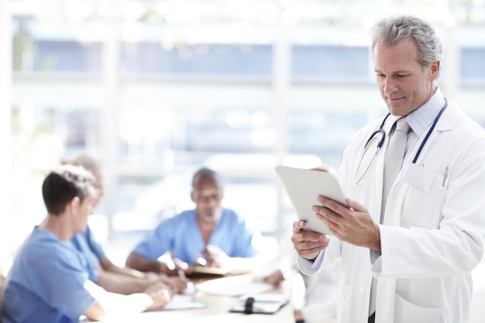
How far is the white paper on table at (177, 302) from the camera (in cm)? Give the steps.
Endpoints: (162, 307), (205, 307)
True size ≈ 20.1 cm
Size in the image = 205 − 162 = 43 px
Focal length ≈ 700 px
Depth = focal length × true size / size in the image = 700 × 20.1 / 43 = 327.2 cm
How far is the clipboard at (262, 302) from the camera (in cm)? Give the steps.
Endpoints: (228, 310), (288, 300)
True size ≈ 28.5 cm
Size in the image = √((288 − 228)² + (310 − 300)²) = 61 px
Depth = focal length × true size / size in the image = 700 × 28.5 / 61 = 327.0 cm
